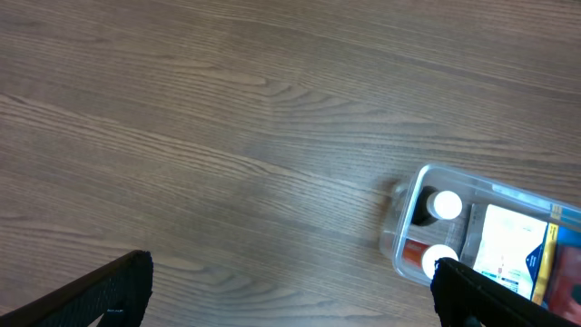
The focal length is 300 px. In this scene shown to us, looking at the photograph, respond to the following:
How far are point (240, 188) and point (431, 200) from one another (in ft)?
0.814

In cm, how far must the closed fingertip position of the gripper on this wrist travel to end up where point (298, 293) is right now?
34.1

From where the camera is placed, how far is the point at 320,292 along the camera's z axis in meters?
0.404

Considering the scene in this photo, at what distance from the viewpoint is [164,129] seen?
43.2cm

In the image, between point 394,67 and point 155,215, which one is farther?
point 394,67

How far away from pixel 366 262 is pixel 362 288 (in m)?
0.035

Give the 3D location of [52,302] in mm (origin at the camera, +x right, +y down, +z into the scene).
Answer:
(-50, 29, 61)

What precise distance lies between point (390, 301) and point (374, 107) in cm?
27.6

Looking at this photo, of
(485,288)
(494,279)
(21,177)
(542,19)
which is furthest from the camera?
(542,19)

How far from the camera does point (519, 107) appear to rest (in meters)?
0.445

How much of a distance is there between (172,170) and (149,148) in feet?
0.155

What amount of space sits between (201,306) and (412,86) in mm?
439

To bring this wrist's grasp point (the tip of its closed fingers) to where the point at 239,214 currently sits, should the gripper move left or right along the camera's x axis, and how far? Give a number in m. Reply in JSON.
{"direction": "left", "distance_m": 0.074}

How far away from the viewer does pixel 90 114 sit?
43.4 centimetres

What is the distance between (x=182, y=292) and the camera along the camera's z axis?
40.2 cm

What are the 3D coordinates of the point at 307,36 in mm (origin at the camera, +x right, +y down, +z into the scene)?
(23, -197, 456)

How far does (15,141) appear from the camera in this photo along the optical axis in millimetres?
427

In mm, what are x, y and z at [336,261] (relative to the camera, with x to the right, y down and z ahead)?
(62, 135, 410)

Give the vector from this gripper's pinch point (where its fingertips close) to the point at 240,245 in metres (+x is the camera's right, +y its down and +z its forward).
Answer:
(-0.072, 0.080, 0.316)

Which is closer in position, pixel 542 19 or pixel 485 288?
pixel 485 288

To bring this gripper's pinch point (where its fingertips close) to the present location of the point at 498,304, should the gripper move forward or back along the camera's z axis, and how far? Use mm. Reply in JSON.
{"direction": "back", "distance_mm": 30}

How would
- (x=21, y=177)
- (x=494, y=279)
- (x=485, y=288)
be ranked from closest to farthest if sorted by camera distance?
(x=485, y=288) → (x=494, y=279) → (x=21, y=177)

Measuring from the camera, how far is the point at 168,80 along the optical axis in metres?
0.443

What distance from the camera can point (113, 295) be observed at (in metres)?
0.076

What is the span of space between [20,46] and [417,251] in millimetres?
624

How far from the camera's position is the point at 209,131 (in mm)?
433
